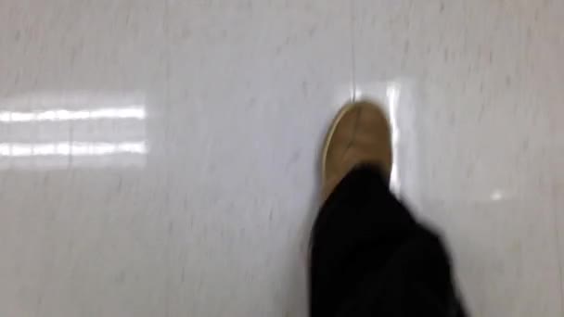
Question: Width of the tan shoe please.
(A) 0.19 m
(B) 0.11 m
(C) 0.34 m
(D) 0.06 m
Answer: B

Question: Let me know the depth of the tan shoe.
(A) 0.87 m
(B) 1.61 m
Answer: B

